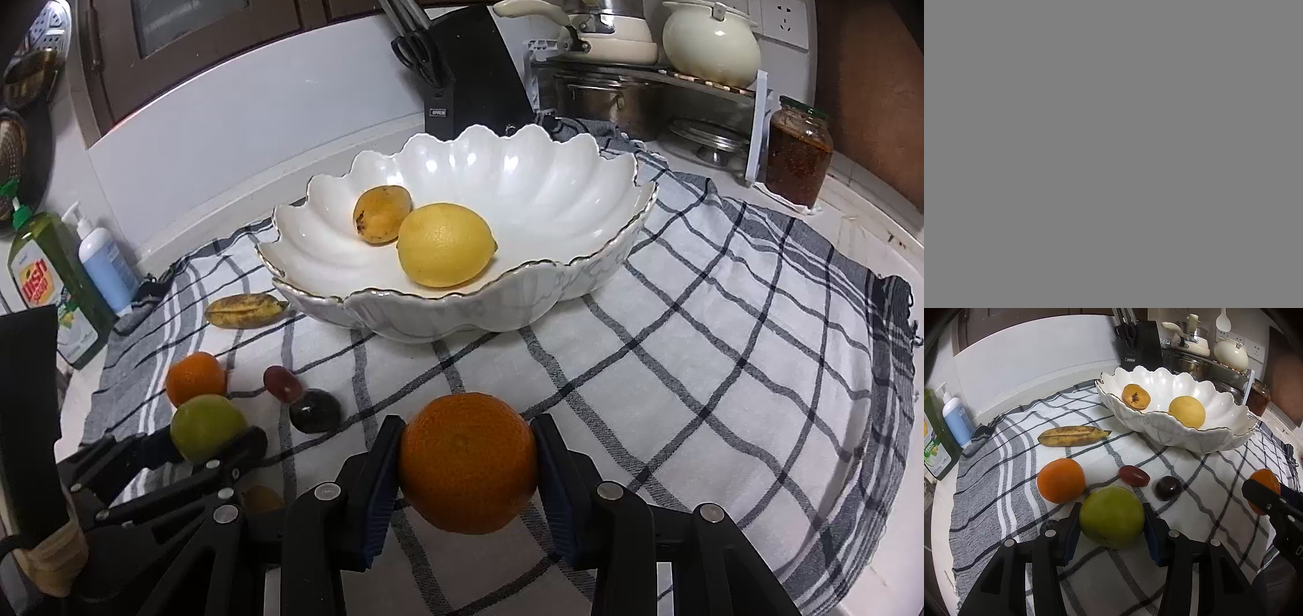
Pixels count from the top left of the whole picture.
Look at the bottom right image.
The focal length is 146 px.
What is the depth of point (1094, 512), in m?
0.090
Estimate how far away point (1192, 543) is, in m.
0.069
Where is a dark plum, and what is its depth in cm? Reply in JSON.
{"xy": [1169, 487], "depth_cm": 12.8}
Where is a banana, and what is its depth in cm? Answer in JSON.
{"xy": [1072, 435], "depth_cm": 18.0}
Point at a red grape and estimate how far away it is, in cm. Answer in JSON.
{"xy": [1133, 475], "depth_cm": 14.6}
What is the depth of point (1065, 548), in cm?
6.9
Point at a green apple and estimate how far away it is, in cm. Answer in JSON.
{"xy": [1110, 518], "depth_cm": 8.8}
